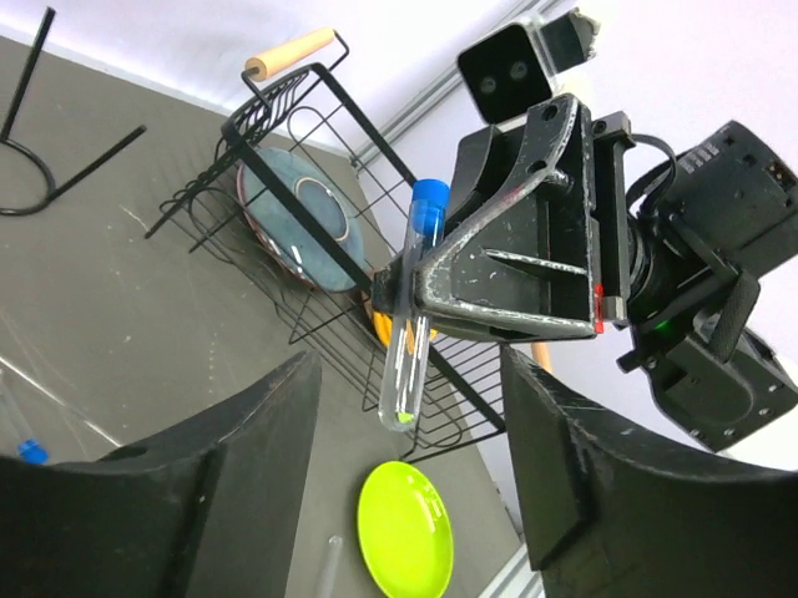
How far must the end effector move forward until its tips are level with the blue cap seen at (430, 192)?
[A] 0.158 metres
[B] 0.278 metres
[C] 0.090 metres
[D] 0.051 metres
D
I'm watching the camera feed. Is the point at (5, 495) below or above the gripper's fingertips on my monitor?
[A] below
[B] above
A
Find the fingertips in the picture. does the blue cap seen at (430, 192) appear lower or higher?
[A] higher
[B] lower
A
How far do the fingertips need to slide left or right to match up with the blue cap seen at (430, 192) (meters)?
0.007 metres to the right
